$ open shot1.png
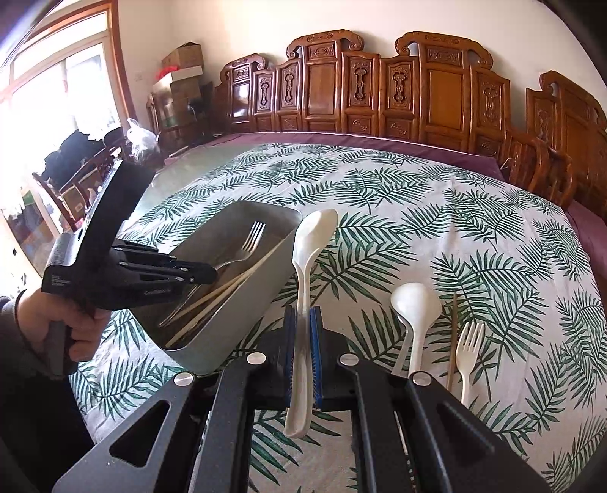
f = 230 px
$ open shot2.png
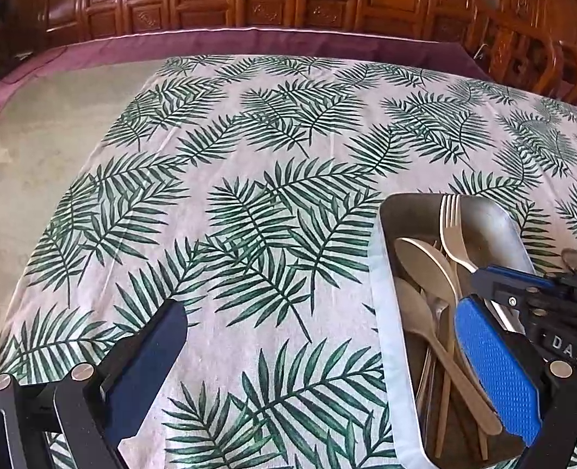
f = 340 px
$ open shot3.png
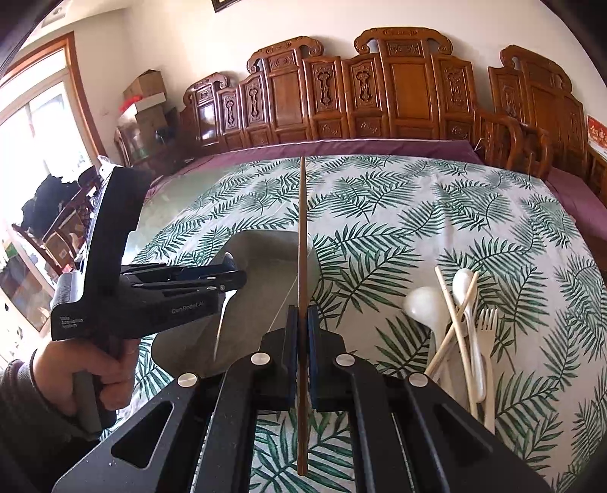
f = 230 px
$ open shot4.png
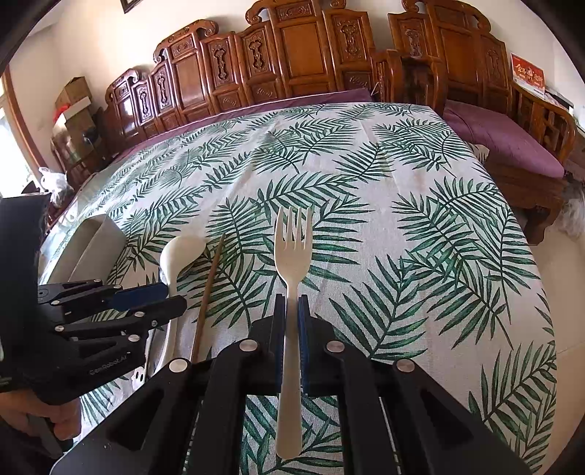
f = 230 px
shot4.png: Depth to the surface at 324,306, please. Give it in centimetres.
16.1 cm
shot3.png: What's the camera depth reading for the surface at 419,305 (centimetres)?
20.8 cm
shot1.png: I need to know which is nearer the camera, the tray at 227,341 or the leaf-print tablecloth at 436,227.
The tray
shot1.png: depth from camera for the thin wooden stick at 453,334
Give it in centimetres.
18.0 cm
